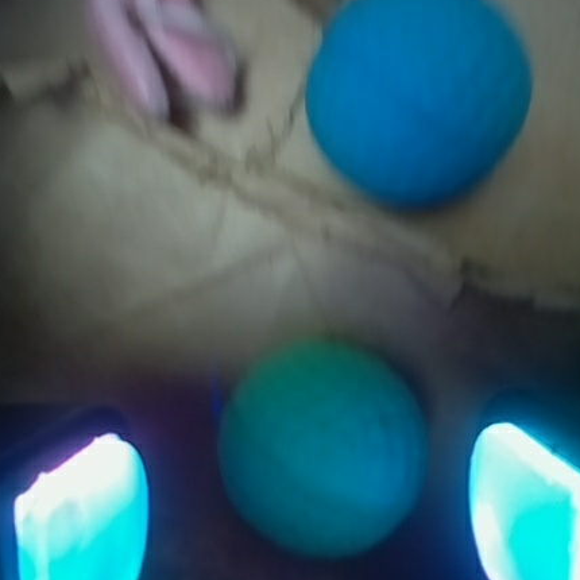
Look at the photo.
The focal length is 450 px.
For a 8 centimetres opening, is the blue ball at (x=420, y=85) narrow enough? -> yes
How far away does the pink plush bunny at (x=150, y=27) sit from the point where this was shot? Say it as you would aloud. -> eight centimetres
